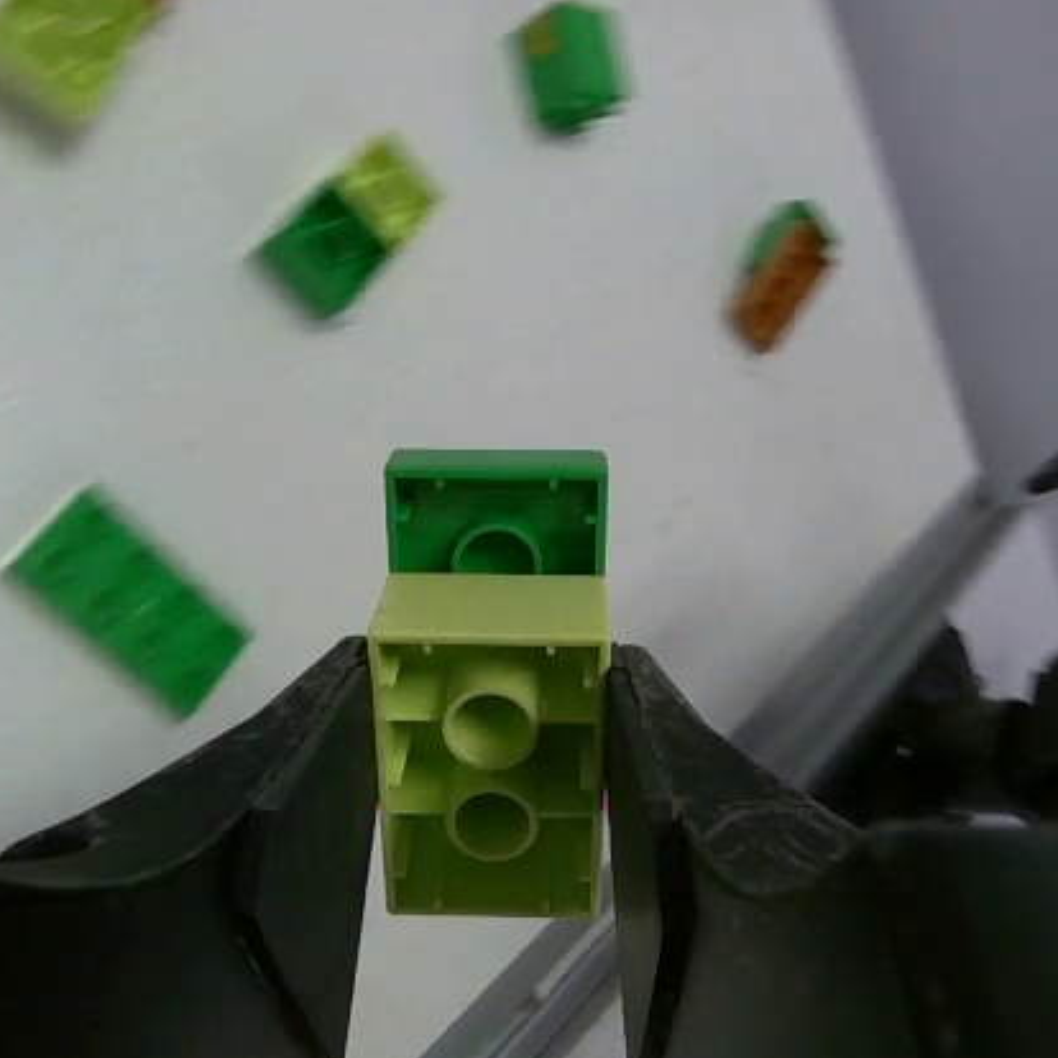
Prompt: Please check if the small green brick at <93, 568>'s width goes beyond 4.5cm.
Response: no

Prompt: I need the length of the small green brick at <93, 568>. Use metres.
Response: 0.063m

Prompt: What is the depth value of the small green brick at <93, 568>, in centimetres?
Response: 27.0cm

